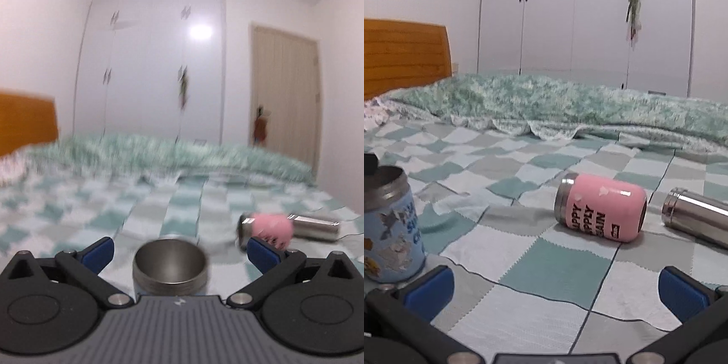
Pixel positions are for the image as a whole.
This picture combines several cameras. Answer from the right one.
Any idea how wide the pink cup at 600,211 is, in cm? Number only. 7.9
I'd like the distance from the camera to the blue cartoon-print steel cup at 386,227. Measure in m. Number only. 0.270
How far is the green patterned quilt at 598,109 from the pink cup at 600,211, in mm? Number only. 702
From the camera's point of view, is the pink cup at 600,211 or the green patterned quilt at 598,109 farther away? green patterned quilt
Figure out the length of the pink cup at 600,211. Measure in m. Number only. 0.124
